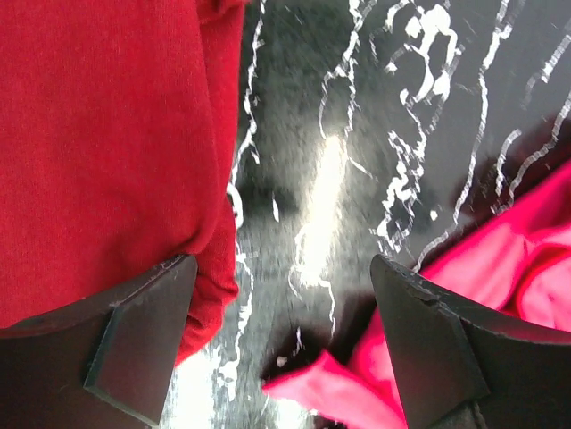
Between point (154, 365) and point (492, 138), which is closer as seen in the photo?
point (154, 365)

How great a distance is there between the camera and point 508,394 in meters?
0.059

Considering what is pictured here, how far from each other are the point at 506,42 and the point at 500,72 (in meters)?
0.015

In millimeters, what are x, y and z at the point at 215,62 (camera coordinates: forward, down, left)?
(127, -57, 26)

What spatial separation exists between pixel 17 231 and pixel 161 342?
0.071 meters

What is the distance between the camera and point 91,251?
137 millimetres

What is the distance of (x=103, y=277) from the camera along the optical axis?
0.142 meters

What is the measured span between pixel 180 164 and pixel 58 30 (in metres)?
0.056

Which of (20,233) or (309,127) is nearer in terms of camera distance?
(20,233)

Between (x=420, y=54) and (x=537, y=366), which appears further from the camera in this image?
(x=420, y=54)

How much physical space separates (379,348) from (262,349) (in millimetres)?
68

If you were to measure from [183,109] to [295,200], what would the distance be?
7.1cm

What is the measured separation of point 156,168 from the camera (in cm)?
12.9

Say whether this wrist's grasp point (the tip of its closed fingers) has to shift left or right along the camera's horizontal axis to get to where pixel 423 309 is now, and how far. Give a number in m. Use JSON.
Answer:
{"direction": "right", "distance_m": 0.039}

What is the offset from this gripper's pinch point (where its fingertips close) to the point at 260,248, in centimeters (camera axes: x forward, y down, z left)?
(2.4, -0.4, 1.1)

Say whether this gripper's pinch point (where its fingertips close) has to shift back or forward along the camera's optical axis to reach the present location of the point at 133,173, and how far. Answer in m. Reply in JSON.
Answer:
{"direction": "back", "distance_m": 0.020}

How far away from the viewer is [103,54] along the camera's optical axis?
11.5cm

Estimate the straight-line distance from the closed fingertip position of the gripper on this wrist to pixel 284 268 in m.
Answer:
0.034

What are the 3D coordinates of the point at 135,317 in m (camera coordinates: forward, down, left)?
(0.091, 0.026, 0.040)

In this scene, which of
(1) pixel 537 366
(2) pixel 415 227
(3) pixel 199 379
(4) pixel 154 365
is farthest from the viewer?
(2) pixel 415 227

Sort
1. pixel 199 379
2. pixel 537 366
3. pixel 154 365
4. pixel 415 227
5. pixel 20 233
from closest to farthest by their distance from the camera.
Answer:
1. pixel 537 366
2. pixel 154 365
3. pixel 20 233
4. pixel 199 379
5. pixel 415 227

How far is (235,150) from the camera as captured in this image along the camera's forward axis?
5.96 inches

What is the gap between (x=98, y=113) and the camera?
121mm

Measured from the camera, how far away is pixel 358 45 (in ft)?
0.509

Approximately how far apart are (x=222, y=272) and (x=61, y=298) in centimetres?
6.6

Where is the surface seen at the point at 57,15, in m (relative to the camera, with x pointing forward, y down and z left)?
(0.109, -0.064, 0.073)

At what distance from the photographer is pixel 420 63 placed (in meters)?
0.170
